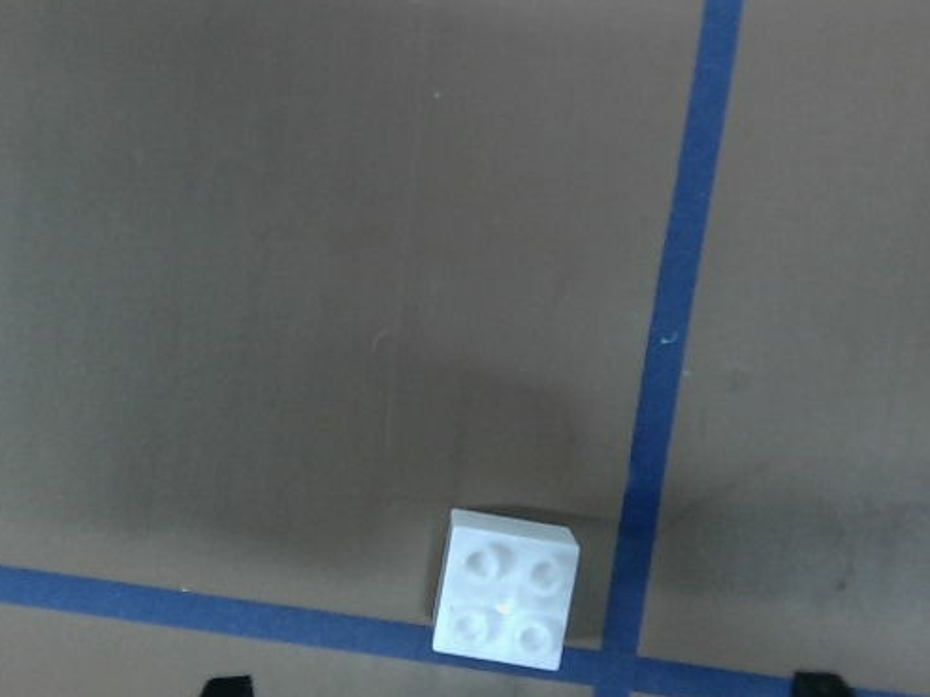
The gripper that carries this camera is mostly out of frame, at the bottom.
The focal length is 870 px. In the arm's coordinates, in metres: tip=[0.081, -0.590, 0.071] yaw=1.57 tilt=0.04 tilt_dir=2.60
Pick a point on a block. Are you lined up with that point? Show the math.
Block: at (505, 588)
Spot straight below the gripper: (504, 590)
Gap right in the image ~ 0.000 m
Gap up in the image ~ 0.001 m
Image right, in the arm's axes = (cos(yaw), sin(yaw)) = (cos(1.57), sin(1.57)) = (0.001, 1.000)
Image up, in the arm's axes = (-sin(yaw), cos(yaw)) = (-1.000, 0.001)
Move = gap right * image right + gap up * image up = 0.000 * (0.001, 1.000) + 0.001 * (-1.000, 0.001) = (-0.001, 0.000) m
Target = tip + move = (0.081, -0.590) + (-0.001, 0.000) = (0.080, -0.590) m
Length of the move = sqrt((-0.001)**2 + 0.000**2) = 0.001 m
Lined up (within 0.02 m)? 0.001 < 0.02, so yes
